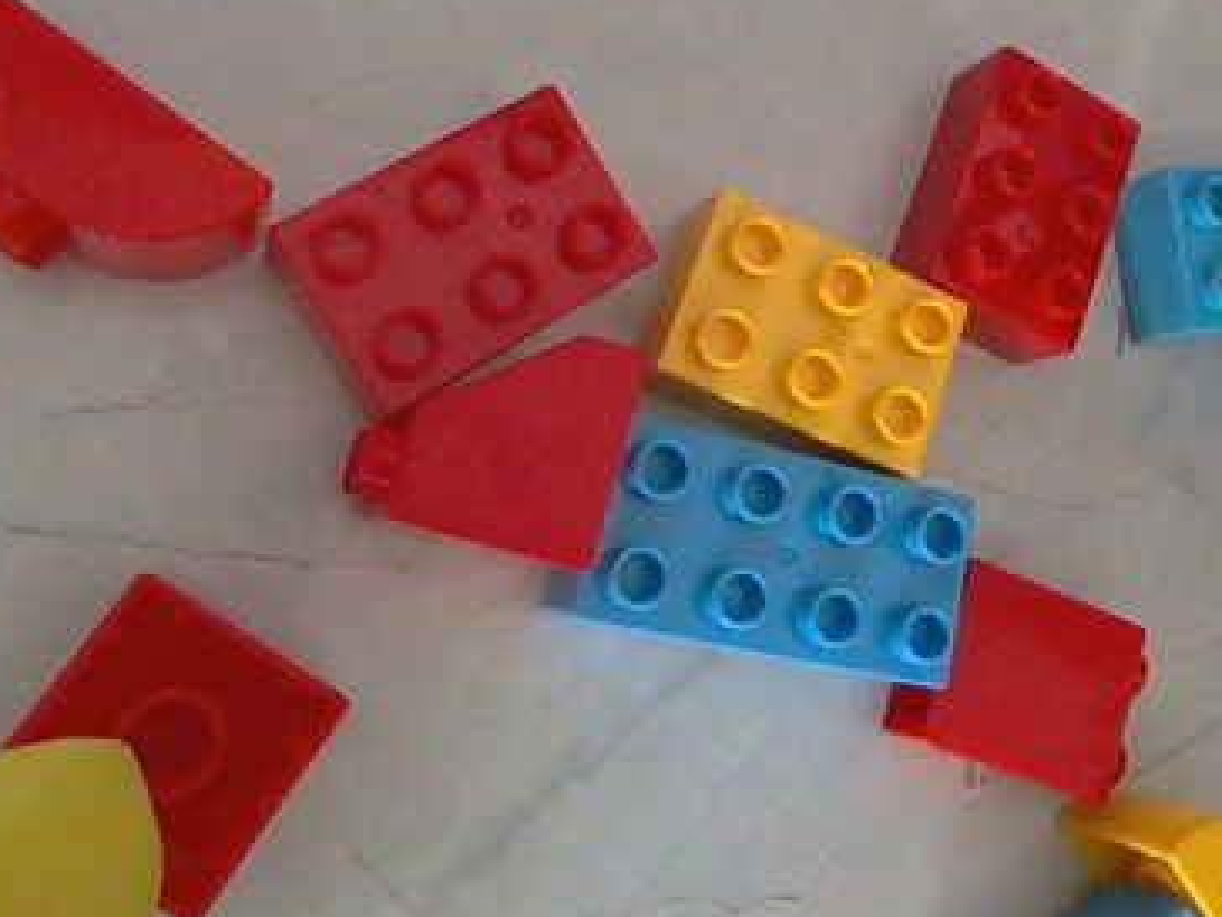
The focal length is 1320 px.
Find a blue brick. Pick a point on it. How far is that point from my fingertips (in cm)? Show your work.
Where the fingertips would meet: pixel (811, 809), depth ~ 9.3 cm
Blue brick: pixel (740, 542), depth ~ 20.3 cm
Forward = object depth - fingertip depth = 20.3 - 9.3 = 11.0 cm
Right of the fingertips ~ -1.0 cm
Down from the fingertips ~ 0.0 cm
Distance = sqrt(forward**2 + right**2 + down**2) = sqrt(11.0**2 + (-1.0)**2 + 0.0**2) = 11.0 cm
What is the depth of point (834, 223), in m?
0.238
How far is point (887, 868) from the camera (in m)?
0.223
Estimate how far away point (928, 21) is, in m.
0.254
